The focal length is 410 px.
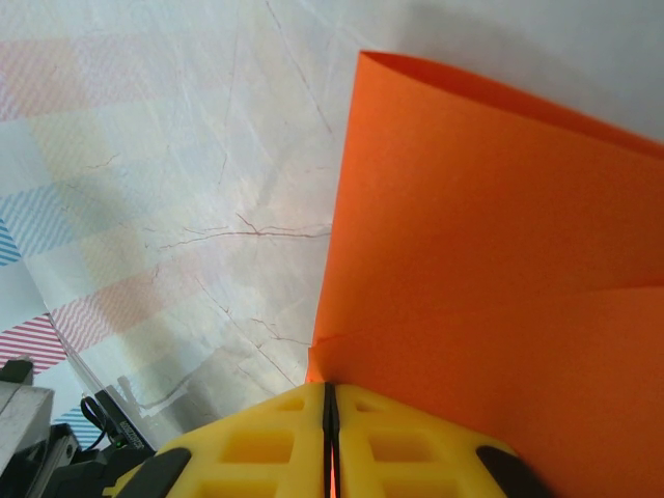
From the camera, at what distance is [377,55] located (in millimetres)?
52

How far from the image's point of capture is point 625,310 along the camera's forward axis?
0.04 m

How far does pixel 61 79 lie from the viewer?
140 mm

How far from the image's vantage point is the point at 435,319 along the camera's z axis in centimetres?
6.2

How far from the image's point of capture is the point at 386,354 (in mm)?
73

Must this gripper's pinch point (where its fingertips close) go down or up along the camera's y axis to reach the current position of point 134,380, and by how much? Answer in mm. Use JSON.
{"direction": "down", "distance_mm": 54}

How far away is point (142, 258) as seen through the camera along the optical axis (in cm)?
15.6

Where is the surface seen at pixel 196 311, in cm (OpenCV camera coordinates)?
(-4.4, 2.1, 13.8)

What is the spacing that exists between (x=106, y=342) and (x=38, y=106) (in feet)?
0.62

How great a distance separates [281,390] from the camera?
0.377ft

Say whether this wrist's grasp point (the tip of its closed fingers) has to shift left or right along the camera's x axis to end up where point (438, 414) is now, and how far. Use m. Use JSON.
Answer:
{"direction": "right", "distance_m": 0.018}

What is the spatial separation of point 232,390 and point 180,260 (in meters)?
0.05

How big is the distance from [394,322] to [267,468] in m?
0.03

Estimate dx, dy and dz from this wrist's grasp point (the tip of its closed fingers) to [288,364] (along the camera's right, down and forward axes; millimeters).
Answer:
(-11, -6, 13)

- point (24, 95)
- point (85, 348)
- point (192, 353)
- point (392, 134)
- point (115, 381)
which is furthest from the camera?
point (85, 348)

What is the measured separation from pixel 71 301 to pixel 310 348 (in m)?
0.33

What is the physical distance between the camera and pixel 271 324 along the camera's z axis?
0.10 meters

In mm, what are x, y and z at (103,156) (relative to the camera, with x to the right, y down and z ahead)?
(-78, -33, 141)

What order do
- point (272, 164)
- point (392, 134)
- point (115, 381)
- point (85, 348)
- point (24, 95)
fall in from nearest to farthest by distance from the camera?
point (392, 134)
point (272, 164)
point (24, 95)
point (115, 381)
point (85, 348)

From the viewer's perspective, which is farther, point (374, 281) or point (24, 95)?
point (24, 95)

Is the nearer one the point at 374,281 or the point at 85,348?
the point at 374,281

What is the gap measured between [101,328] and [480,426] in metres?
0.29

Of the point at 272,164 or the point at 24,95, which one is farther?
the point at 24,95

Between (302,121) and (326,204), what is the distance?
0.01m

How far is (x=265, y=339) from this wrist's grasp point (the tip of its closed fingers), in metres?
0.03

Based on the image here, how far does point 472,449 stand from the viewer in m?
0.06

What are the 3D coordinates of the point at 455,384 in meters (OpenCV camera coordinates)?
(0.021, 0.021, 0.065)
